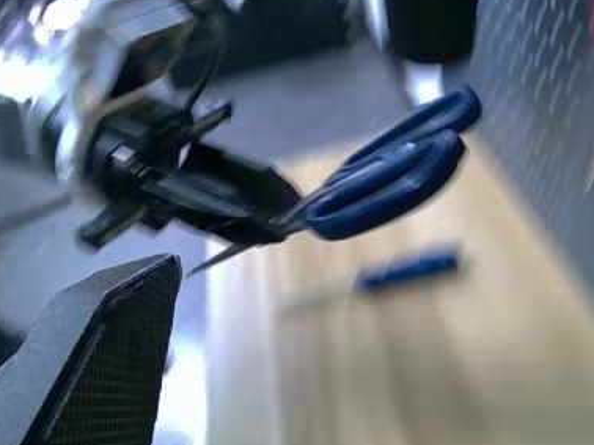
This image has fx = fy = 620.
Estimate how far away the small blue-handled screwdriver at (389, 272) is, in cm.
50.2
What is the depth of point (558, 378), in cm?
39.9
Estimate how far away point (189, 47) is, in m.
0.290
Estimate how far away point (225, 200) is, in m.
0.300
